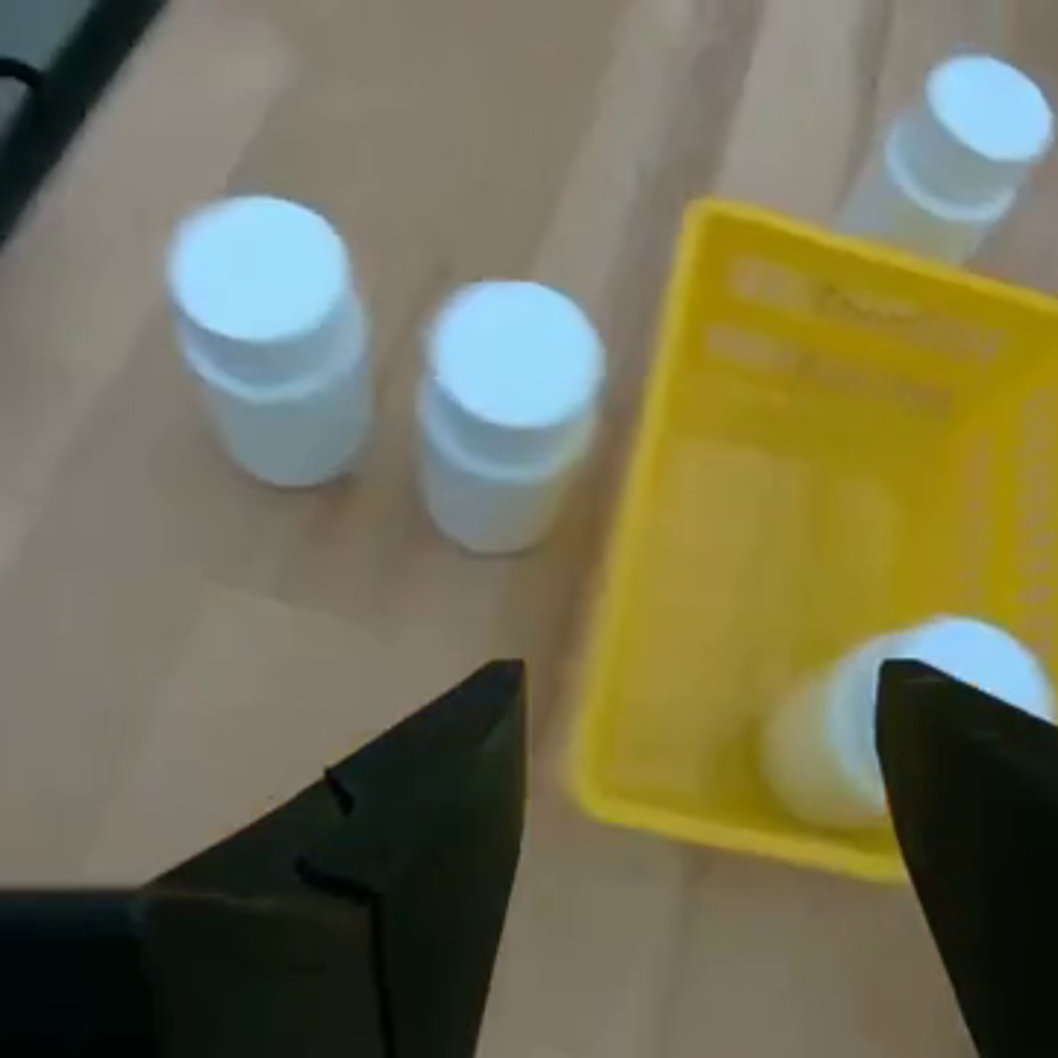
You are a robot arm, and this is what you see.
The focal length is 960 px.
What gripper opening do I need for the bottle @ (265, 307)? 3.9 centimetres
